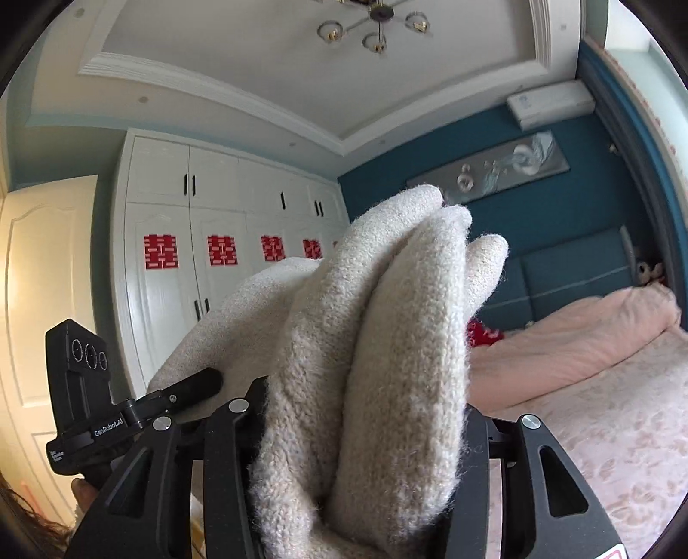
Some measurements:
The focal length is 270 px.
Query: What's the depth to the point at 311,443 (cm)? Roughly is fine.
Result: 7 centimetres.
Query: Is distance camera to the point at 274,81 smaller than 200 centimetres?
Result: Yes.
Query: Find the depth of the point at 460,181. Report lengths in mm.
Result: 1938 millimetres.
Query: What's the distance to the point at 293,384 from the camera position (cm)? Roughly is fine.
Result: 8 centimetres.
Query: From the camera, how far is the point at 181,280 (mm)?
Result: 1163 millimetres.
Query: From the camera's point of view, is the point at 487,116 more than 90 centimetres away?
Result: Yes.
